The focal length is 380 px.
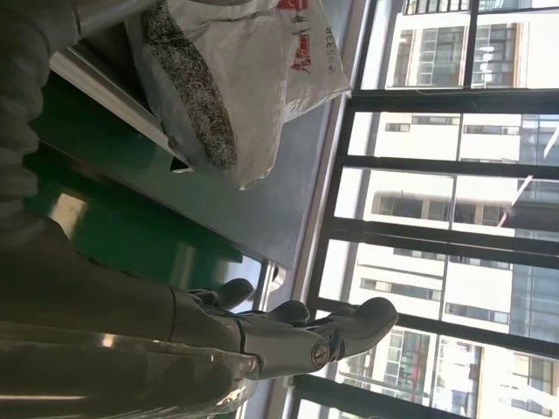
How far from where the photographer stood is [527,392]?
7.017 feet

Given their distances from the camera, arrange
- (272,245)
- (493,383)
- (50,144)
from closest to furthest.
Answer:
1. (50,144)
2. (272,245)
3. (493,383)

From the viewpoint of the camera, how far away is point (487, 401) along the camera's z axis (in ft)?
7.24

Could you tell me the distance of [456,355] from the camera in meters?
2.37

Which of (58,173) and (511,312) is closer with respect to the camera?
(58,173)

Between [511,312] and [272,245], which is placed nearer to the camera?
[272,245]

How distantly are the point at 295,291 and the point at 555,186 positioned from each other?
1.90 meters

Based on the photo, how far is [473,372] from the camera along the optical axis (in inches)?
90.25

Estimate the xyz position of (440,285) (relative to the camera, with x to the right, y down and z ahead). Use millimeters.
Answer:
(1123, 533, 2559)

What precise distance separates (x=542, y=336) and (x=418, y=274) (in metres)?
0.82

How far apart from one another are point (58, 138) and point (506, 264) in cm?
275.9

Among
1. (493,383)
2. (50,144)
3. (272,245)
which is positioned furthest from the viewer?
(493,383)

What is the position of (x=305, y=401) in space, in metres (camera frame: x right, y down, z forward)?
(0.174, 1.279, 2.475)

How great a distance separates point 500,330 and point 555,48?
82.43 inches

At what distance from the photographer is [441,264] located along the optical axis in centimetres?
260.8

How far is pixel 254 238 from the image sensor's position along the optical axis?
0.57m

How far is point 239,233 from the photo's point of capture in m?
0.53

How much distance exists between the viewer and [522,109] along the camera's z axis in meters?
2.73

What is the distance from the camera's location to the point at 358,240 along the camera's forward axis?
2884 mm

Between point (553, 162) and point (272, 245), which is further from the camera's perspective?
point (553, 162)

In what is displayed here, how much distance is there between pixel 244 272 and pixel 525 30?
3.31m

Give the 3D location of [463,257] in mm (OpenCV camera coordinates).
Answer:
(1284, 333, 2560)

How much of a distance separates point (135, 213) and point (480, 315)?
8.452ft
